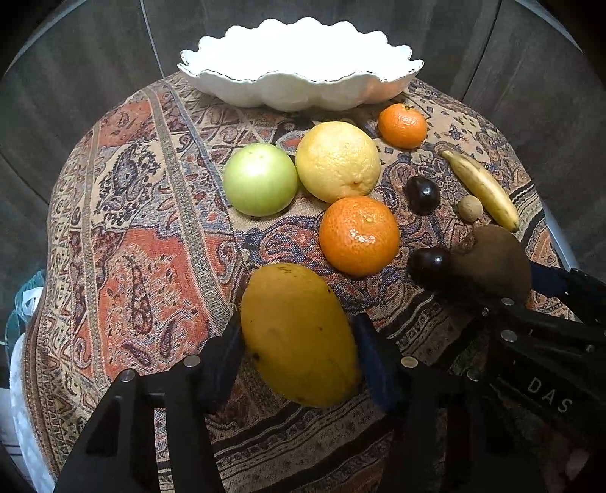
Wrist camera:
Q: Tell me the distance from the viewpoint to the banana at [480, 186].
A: 155mm
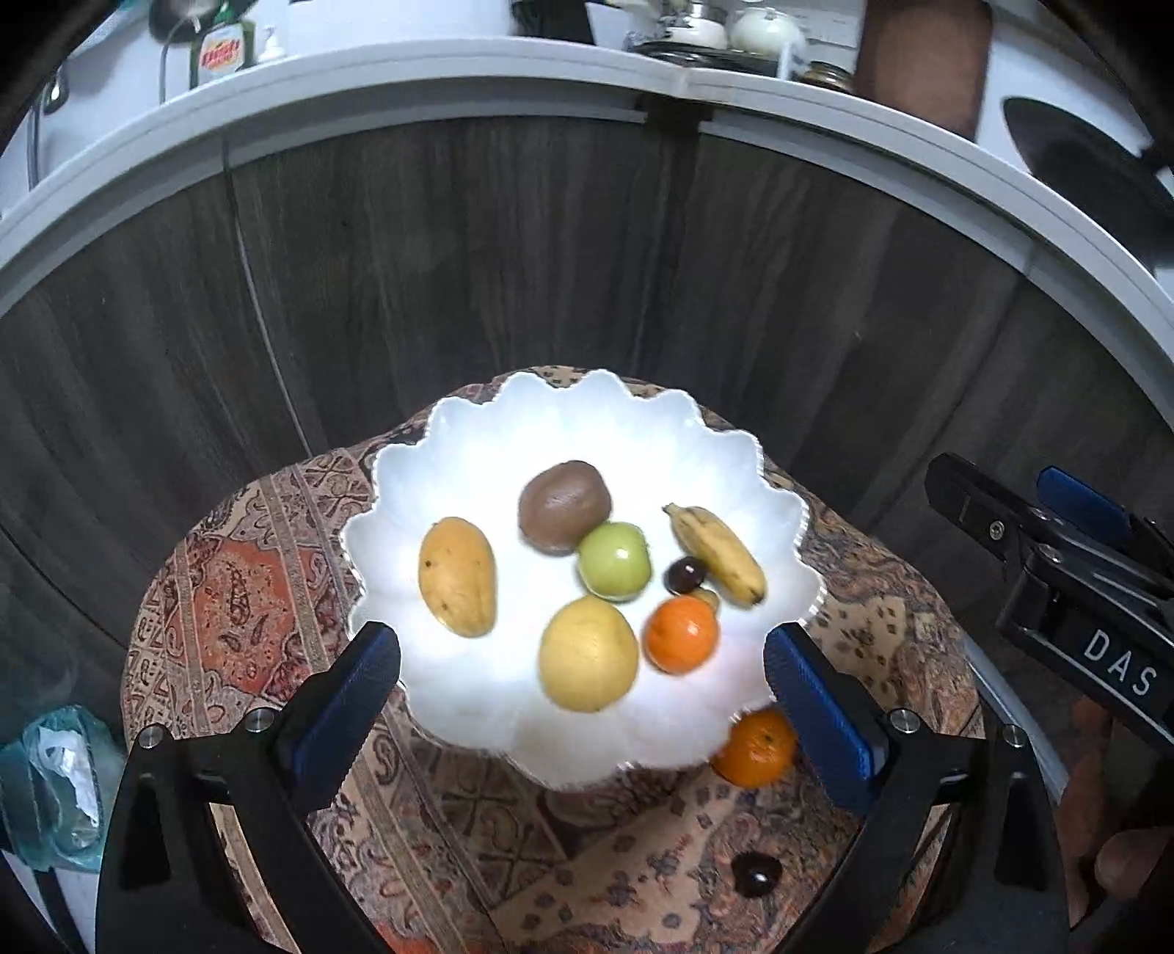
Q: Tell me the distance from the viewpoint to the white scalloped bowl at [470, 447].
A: 320mm
